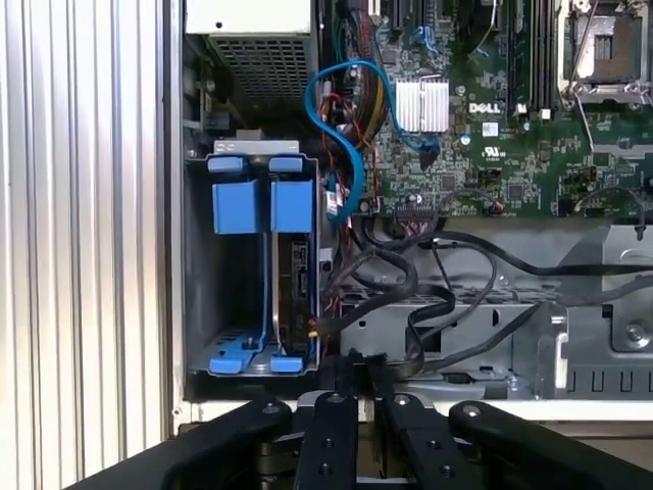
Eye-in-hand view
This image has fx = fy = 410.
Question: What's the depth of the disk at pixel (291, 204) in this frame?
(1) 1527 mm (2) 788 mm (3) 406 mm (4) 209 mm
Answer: (4) 209 mm

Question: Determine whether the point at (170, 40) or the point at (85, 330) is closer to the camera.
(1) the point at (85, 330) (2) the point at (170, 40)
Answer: (2) the point at (170, 40)

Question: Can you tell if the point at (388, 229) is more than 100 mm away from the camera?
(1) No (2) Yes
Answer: (2) Yes

